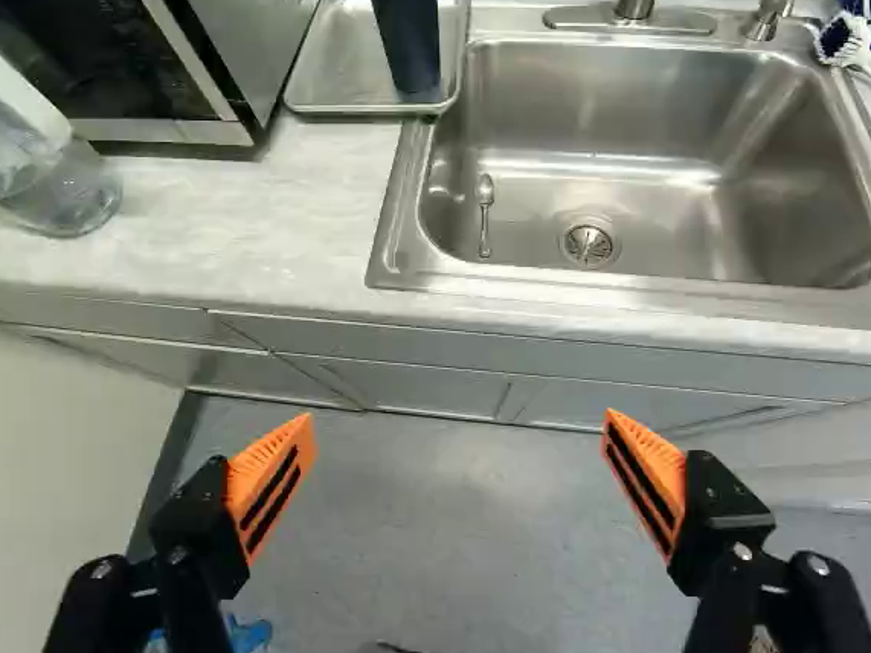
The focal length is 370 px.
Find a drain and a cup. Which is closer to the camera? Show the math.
Drain: pixel (588, 240), depth ≈ 64.0 cm
Cup: pixel (400, 25), depth ≈ 41.5 cm
Compare the depths: 41.5 < 64.0
Answer: cup
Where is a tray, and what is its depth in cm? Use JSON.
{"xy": [321, 64], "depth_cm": 52.0}
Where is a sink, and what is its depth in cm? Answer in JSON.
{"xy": [656, 139], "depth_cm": 63.3}
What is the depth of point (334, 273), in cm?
42.7
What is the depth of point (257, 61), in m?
0.426
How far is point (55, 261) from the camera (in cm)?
44.4
